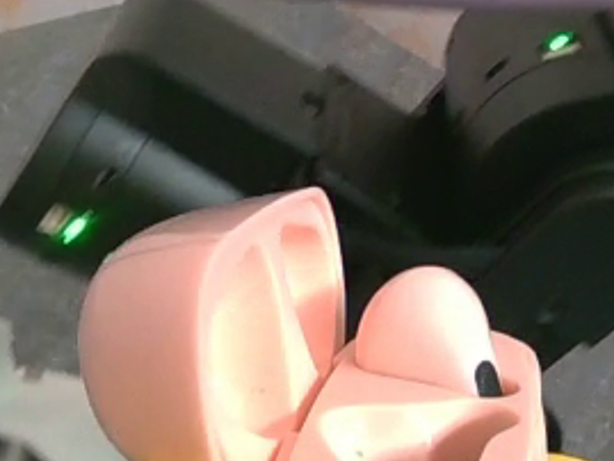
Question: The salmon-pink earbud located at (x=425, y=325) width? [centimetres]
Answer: 1.2 centimetres

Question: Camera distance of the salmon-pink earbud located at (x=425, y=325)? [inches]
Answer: 3.2 inches

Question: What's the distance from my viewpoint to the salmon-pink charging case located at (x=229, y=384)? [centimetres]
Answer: 7.0 centimetres

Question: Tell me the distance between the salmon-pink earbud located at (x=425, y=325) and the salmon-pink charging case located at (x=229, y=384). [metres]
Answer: 0.020 metres

